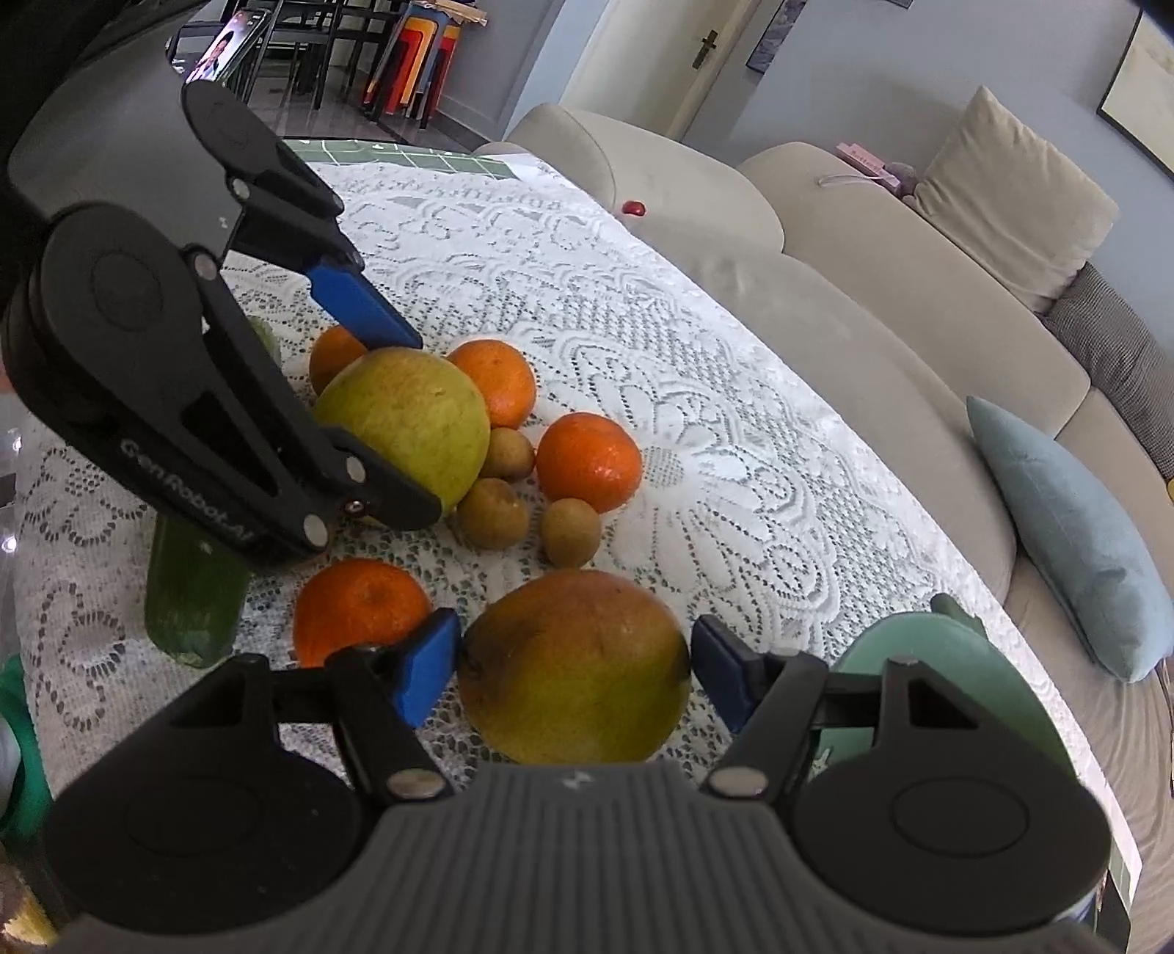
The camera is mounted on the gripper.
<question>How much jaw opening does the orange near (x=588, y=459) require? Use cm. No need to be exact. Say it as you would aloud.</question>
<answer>Five centimetres.</answer>
